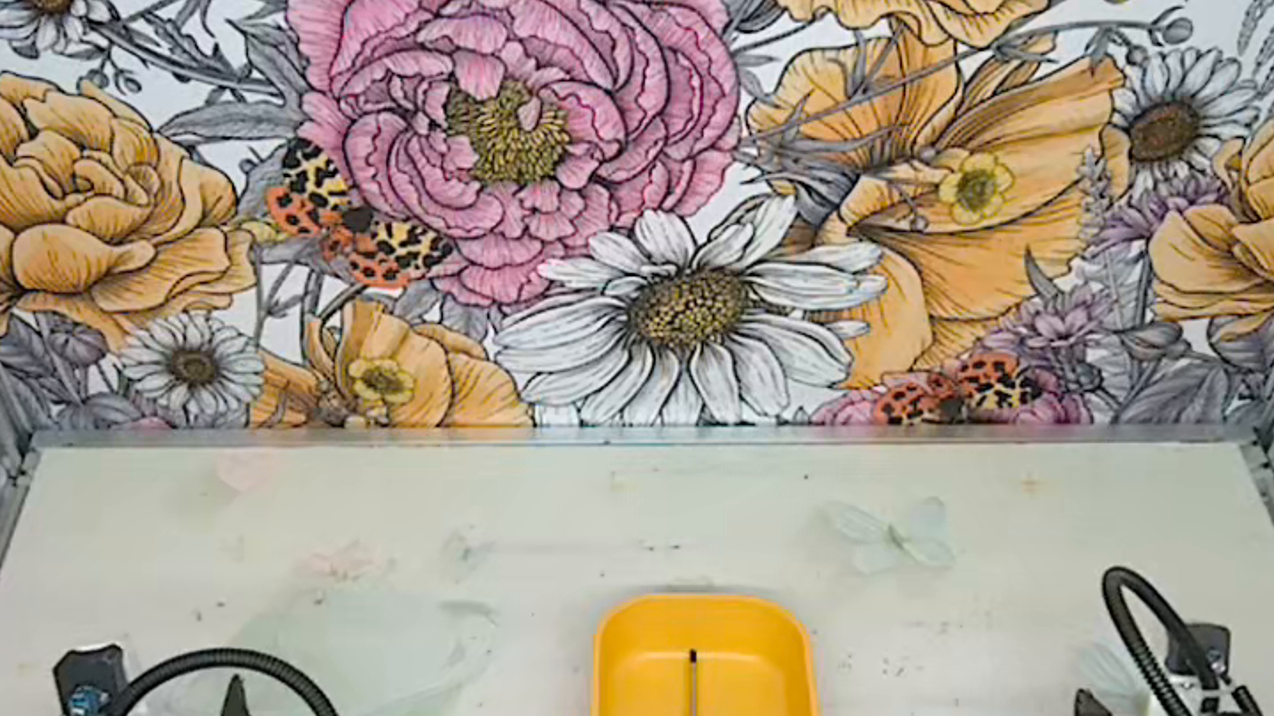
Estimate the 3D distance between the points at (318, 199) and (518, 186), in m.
0.162
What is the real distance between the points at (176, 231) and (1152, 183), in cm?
79.5
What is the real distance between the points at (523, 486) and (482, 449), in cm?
5.9
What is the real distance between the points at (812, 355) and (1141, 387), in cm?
31.7
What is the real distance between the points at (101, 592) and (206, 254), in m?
0.296
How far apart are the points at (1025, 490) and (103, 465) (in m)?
0.839
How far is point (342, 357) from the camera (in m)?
1.216
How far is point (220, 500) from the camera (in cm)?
120.1
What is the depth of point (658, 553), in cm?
115.6
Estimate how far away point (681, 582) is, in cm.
113.7
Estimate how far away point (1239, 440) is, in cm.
127.5
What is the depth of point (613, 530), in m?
1.195
